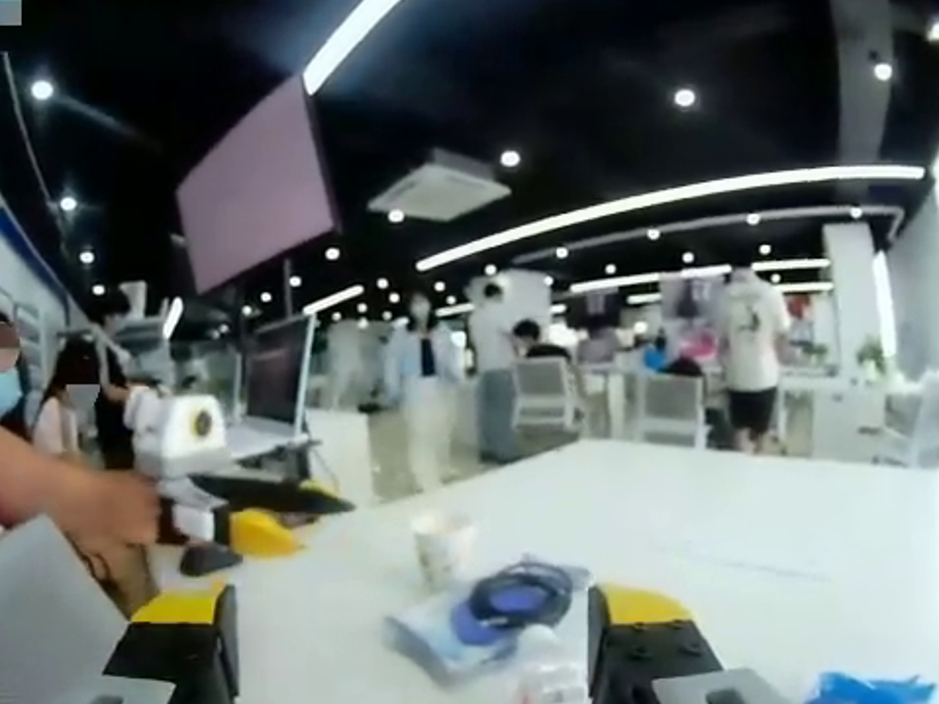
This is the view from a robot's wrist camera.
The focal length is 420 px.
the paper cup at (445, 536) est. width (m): 0.062
